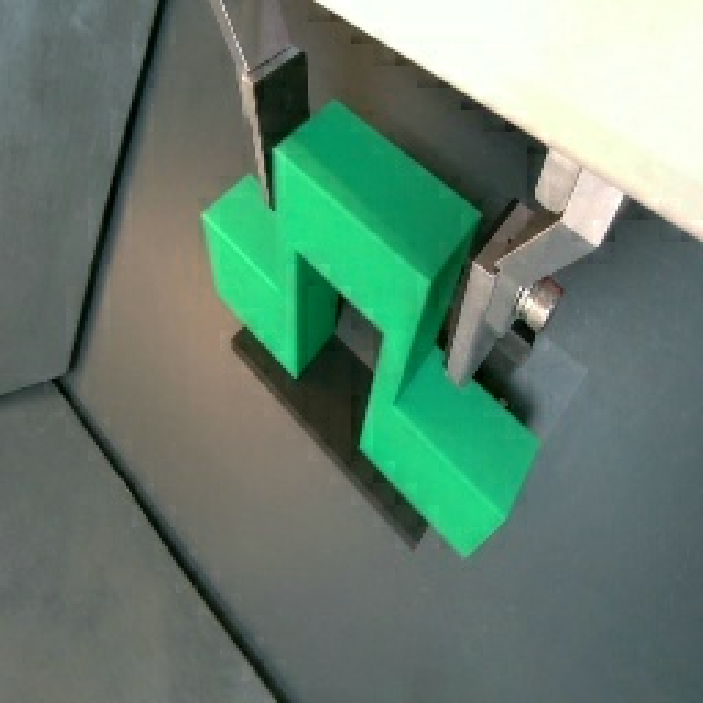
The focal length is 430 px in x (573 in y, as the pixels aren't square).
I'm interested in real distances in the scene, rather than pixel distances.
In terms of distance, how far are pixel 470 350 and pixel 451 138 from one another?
4.29 inches

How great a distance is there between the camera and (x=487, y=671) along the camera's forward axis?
218mm

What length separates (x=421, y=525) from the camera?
0.193 meters

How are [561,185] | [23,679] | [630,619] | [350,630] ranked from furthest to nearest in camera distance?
[23,679] > [350,630] > [630,619] > [561,185]

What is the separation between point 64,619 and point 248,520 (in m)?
0.137

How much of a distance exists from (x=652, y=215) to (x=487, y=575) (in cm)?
14.2

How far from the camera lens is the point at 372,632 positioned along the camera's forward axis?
246 millimetres

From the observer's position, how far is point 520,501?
0.666 feet

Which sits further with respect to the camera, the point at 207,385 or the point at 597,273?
the point at 207,385

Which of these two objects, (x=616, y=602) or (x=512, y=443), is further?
(x=616, y=602)

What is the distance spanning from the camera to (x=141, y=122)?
289mm

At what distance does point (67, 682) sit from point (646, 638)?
1.079 feet

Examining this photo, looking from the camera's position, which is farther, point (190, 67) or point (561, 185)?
point (190, 67)

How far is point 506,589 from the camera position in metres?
0.210

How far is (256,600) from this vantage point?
0.928 feet

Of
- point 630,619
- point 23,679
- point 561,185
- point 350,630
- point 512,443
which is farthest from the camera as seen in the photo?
point 23,679

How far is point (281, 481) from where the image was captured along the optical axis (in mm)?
265

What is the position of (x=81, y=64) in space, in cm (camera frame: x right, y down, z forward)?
(-16.5, -13.5, 26.7)

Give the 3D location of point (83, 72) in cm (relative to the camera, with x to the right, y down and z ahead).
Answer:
(-16.5, -13.2, 26.9)

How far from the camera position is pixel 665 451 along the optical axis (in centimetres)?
17.6

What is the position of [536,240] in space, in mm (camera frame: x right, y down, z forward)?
(44, -19, 97)

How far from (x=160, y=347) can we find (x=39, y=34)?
0.520ft

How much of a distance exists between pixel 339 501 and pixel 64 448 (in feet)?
0.758
